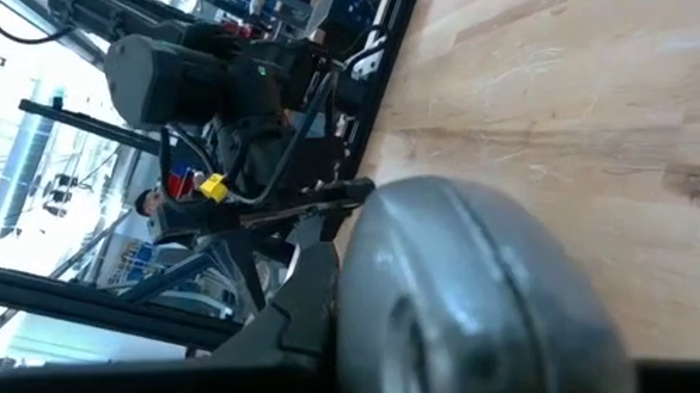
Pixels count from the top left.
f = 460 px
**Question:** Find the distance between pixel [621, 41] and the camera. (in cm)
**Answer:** The depth is 24.4 centimeters.

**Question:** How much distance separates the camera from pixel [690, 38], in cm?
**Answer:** I'd estimate 20.7 centimeters.

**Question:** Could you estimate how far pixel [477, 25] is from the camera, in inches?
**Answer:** It's 15.9 inches away.

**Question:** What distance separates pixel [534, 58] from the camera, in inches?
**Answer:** Somewhere near 12.3 inches.

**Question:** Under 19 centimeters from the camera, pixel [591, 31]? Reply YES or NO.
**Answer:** NO

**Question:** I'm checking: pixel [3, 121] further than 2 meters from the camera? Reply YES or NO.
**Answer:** YES

